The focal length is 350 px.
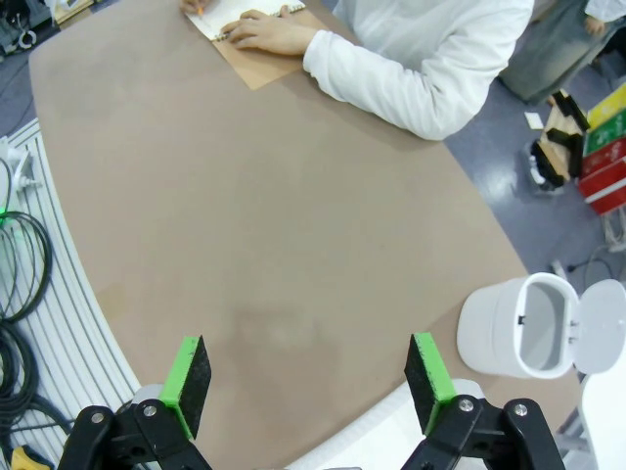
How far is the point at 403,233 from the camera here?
0.515m

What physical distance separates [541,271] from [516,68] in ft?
3.858

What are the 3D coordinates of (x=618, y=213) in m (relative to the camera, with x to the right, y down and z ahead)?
(1.997, -0.209, 1.710)

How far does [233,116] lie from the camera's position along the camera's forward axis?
0.522 metres

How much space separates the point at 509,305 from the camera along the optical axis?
0.384 m

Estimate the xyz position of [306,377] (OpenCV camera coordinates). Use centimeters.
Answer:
(-1.0, 17.3, 44.7)

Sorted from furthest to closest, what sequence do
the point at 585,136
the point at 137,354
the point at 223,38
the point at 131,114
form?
1. the point at 585,136
2. the point at 223,38
3. the point at 131,114
4. the point at 137,354

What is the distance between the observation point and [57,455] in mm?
463

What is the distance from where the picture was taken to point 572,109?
1860 millimetres

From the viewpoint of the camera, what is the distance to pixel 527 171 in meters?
1.677

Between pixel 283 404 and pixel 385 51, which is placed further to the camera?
pixel 385 51

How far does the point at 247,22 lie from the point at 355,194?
356mm

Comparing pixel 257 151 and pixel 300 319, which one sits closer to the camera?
pixel 300 319

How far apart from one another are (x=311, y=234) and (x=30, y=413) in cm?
64.1

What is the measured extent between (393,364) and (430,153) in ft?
1.120

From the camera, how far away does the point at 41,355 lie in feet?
1.668

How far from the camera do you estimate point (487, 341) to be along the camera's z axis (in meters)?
0.409

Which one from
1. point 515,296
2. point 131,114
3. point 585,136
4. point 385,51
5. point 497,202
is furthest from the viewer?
point 585,136

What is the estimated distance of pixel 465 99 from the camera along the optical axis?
19.09 inches

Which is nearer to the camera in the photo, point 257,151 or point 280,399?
point 280,399

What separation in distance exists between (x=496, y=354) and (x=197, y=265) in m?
0.407

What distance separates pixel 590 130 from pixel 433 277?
2305mm

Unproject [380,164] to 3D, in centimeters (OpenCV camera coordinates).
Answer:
(10.4, -12.5, 53.7)
